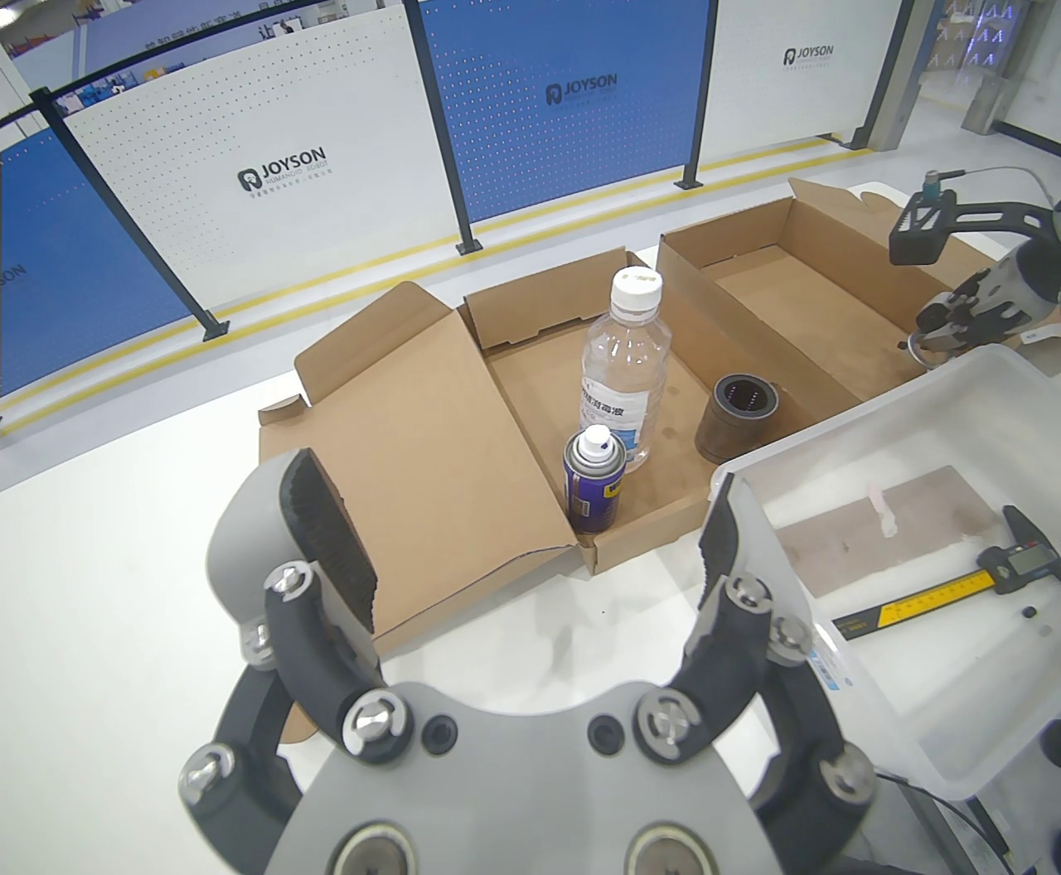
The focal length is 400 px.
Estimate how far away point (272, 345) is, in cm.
196.8
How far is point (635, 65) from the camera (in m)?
1.871
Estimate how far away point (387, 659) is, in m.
0.305
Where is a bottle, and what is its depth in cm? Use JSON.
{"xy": [627, 345], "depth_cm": 26.3}
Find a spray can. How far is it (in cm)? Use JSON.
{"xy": [594, 456], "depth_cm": 26.5}
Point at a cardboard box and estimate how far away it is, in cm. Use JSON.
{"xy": [801, 265], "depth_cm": 52.1}
